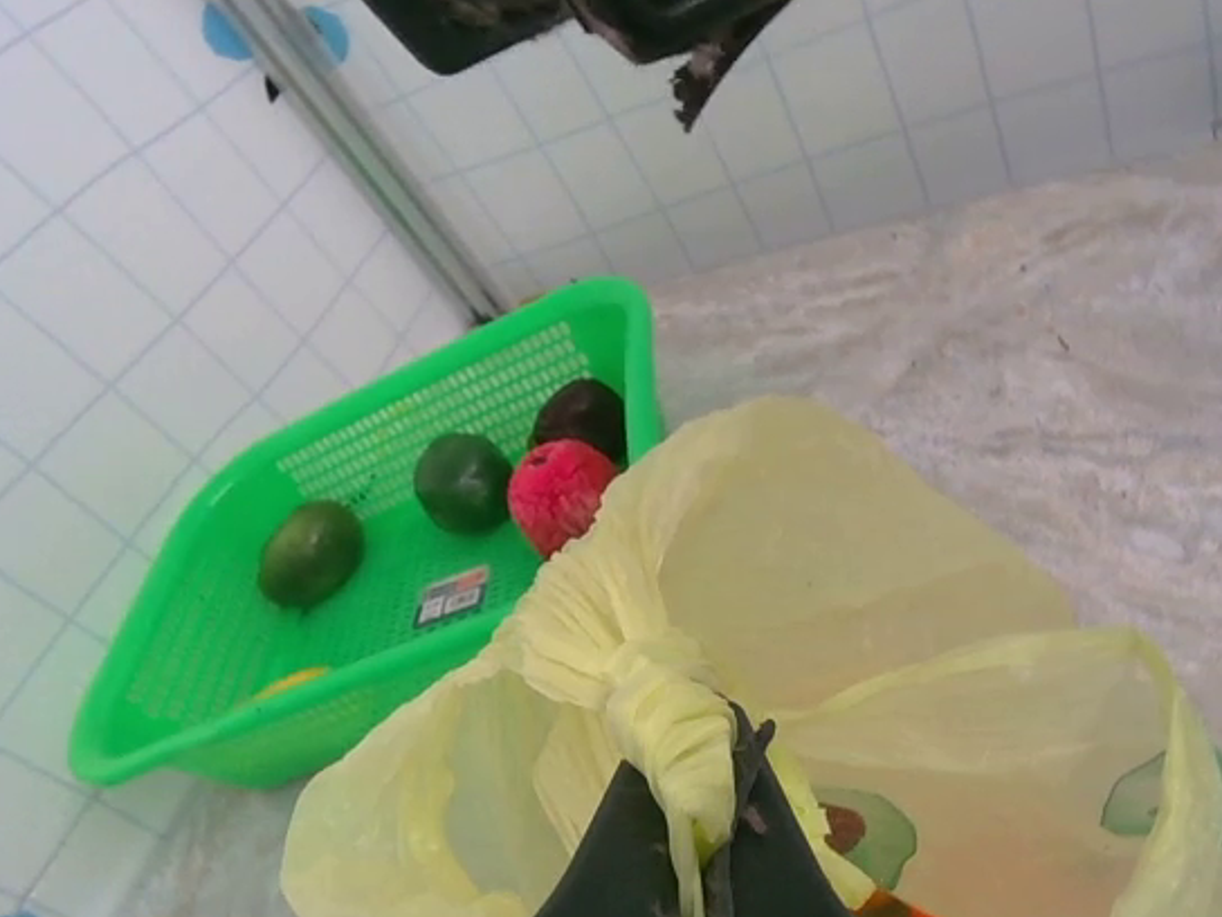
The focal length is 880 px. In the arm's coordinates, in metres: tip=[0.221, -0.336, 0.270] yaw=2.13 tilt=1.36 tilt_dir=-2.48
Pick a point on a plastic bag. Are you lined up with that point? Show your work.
Plastic bag: at (409, 841)
Where the gripper would land if it went straight down: below the picture
Offset right in the picture ≈ -0.073 m
Offset up in the picture ≈ 0.021 m
Picture right, in the arm's axes = (cos(yaw), sin(yaw)) = (cos(2.13), sin(2.13)) = (-0.531, 0.848)
Picture up, in the arm's axes = (-sin(yaw), cos(yaw)) = (-0.848, -0.531)
Move = offset right · picture right + offset up · picture up = -0.073 · (-0.531, 0.848) + 0.021 · (-0.848, -0.531) = (0.021, -0.073) m
New position = tip + move = (0.221, -0.336) + (0.021, -0.073) = (0.242, -0.409) m
Length of the move = √(0.021² + (-0.073)²) = 0.076 m
Lined up (within 0.02 m)? 0.076 ≥ 0.02, so no
